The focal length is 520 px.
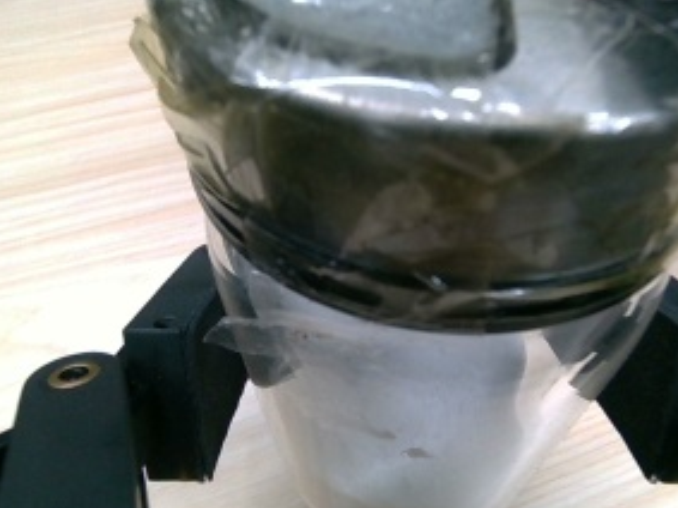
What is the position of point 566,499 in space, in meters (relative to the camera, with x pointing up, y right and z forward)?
(-0.091, 0.085, 0.189)

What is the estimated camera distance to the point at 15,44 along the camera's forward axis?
365mm

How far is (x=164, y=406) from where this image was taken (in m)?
0.08

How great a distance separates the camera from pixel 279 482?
0.653 ft

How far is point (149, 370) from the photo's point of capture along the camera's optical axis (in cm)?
7.5

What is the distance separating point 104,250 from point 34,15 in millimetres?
231

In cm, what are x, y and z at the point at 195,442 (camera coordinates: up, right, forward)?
(-2.8, -2.1, 7.8)

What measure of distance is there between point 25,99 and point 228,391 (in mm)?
322

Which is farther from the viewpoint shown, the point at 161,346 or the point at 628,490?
the point at 628,490

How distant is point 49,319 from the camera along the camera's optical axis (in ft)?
0.80

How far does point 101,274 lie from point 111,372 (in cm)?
20.5

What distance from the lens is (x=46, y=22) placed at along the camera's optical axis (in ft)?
1.24

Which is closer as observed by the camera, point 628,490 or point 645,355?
point 645,355

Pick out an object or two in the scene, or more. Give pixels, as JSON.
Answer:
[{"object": "white jar", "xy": [422, 432]}]

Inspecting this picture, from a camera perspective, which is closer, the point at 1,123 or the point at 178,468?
the point at 178,468

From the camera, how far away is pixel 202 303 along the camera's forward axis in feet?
0.26

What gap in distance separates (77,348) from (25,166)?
12.8 cm

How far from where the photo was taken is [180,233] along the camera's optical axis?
0.877 ft
